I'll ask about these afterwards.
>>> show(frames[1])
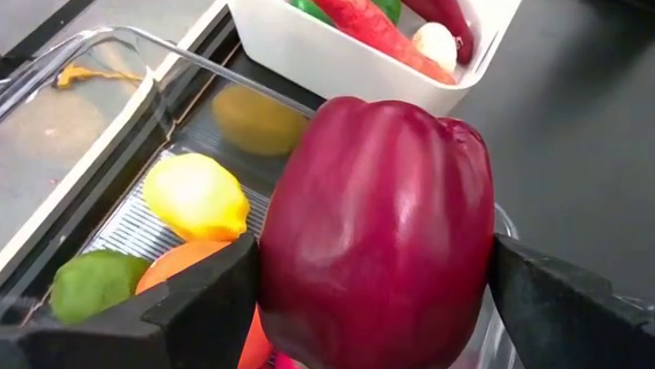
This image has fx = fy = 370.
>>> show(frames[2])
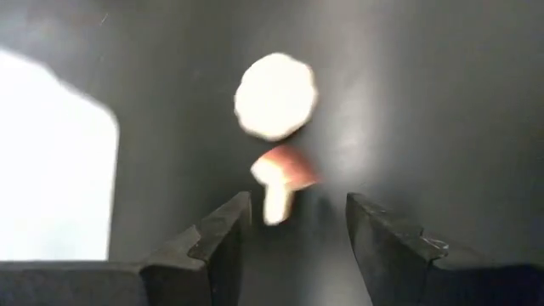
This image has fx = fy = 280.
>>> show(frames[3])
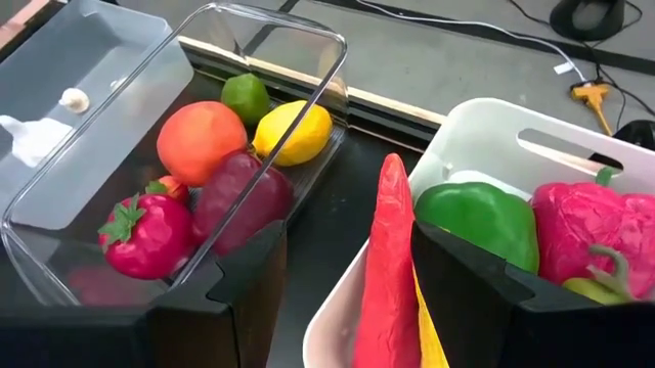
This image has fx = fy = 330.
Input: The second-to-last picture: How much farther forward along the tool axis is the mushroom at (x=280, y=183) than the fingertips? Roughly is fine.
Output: 2 centimeters
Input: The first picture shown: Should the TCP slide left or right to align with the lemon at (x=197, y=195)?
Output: left
